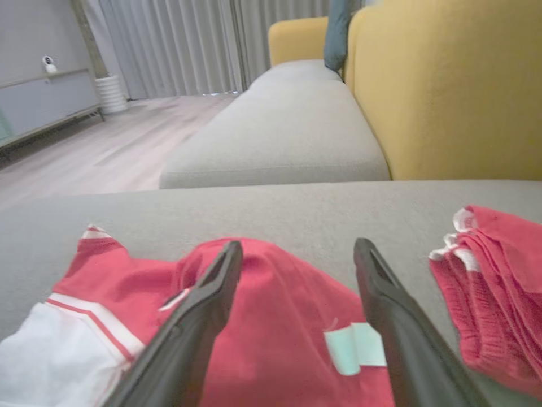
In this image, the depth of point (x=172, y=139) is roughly 216 centimetres.
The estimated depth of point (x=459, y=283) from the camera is 22 centimetres.
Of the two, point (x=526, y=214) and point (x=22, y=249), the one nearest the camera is point (x=526, y=214).
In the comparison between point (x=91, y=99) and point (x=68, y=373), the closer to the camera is point (x=68, y=373).
